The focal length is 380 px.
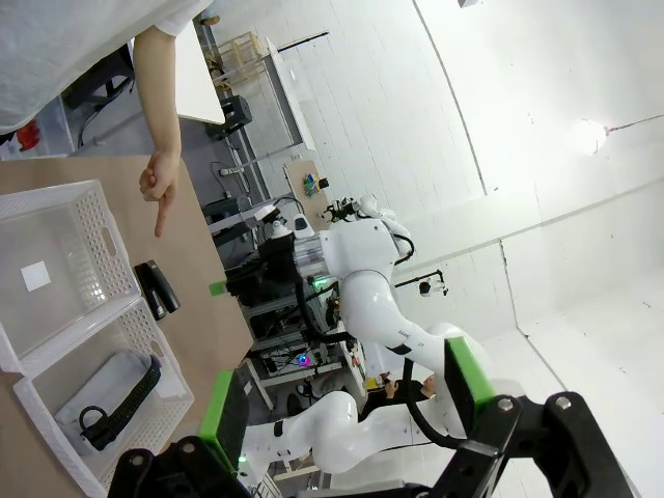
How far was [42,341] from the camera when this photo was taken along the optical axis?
409 millimetres

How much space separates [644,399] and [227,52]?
215.22 inches

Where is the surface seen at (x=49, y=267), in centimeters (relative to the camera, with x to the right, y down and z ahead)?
(-43.8, 1.9, 46.2)

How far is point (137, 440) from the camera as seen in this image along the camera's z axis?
50.6 centimetres

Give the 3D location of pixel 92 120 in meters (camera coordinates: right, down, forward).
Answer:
(-1.313, -0.728, 1.663)

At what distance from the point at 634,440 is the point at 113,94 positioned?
4215 millimetres

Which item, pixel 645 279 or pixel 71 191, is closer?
pixel 71 191

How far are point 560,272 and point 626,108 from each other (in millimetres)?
2284

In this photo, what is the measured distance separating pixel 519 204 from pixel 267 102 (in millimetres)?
3072

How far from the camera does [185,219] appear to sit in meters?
0.932

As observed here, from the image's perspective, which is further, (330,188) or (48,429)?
(330,188)

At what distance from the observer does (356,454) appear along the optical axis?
79.6cm

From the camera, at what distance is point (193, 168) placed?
2.900 meters

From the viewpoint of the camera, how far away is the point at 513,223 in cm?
404.8

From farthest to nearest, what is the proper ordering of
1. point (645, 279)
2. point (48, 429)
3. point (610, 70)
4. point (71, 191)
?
point (645, 279), point (610, 70), point (71, 191), point (48, 429)

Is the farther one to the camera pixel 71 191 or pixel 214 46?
pixel 214 46

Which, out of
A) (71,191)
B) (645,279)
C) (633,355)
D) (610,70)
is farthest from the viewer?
(645,279)

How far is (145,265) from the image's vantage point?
0.684 metres

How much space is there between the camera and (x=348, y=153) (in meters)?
4.077

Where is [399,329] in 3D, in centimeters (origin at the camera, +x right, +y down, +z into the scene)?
(11.3, 12.8, 63.3)

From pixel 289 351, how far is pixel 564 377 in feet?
8.974

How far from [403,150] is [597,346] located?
10.034 ft

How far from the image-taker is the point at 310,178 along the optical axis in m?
2.533
